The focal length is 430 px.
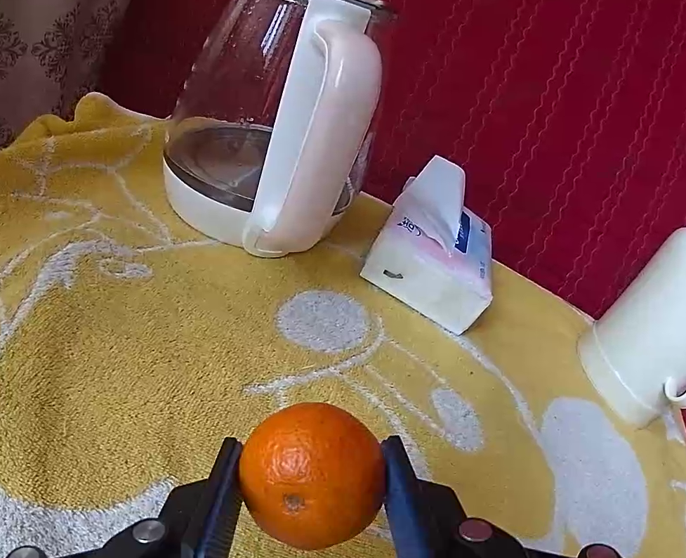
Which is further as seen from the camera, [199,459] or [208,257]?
[208,257]

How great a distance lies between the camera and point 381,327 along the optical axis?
28.5 centimetres

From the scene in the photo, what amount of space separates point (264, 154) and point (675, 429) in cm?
52.2

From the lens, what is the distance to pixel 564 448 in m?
0.268

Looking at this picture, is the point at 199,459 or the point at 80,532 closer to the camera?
the point at 80,532

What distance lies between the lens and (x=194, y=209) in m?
0.283

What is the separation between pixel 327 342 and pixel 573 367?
262 millimetres

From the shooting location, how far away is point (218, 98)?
25.2cm

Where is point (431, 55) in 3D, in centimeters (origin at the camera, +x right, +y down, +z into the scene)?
(15.1, -37.6, 64.7)

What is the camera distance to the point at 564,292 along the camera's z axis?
29.53 inches

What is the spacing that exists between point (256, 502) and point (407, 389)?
0.157 metres

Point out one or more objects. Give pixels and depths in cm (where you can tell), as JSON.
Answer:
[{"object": "yellow towel", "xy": [36, 367], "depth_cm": 15.2}, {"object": "tissue box", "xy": [431, 266], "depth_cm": 29.9}, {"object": "glass kettle", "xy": [277, 119]}, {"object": "cream thermos", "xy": [682, 310], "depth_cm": 29.9}, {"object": "orange", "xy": [314, 474], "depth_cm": 9.4}]

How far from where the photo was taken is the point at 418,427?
221mm

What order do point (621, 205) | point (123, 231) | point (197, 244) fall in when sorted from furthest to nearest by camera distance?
1. point (621, 205)
2. point (197, 244)
3. point (123, 231)

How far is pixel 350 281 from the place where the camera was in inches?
12.24

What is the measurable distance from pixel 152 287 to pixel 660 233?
35.36 inches

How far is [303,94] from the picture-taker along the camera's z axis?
21.0cm

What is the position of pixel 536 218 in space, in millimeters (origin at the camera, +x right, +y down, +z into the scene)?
(344, -116, 716)
